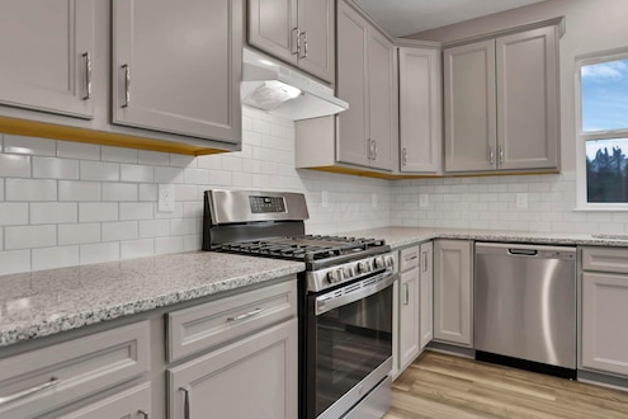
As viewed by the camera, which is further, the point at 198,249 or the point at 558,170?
the point at 558,170

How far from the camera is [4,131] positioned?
1296 mm

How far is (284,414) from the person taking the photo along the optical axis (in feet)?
5.06

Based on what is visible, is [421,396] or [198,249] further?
[421,396]

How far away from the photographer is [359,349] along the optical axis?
1932mm

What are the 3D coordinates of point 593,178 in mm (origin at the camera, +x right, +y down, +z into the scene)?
(2160, -242, 3108)

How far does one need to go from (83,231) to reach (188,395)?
79 cm

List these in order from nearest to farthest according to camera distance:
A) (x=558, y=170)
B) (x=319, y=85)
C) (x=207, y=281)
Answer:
(x=207, y=281) → (x=319, y=85) → (x=558, y=170)

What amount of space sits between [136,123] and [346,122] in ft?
4.99

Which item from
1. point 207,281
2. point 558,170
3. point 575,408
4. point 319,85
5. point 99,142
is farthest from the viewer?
point 558,170

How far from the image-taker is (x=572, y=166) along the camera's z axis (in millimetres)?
3118

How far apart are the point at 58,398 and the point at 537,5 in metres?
3.91

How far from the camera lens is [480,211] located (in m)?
3.47

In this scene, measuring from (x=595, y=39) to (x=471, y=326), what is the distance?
236 centimetres

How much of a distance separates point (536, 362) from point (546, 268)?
67cm

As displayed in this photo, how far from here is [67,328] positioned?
2.80 ft

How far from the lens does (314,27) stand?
229 cm

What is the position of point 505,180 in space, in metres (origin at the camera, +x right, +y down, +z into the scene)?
(1.61, -0.24, 3.38)

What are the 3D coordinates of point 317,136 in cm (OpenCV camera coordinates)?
(2, -47, 258)

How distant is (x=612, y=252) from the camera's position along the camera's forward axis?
2.50 metres

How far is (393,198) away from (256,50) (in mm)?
2355

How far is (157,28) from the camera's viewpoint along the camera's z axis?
1.42m

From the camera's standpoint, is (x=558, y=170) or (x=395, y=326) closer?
(x=395, y=326)
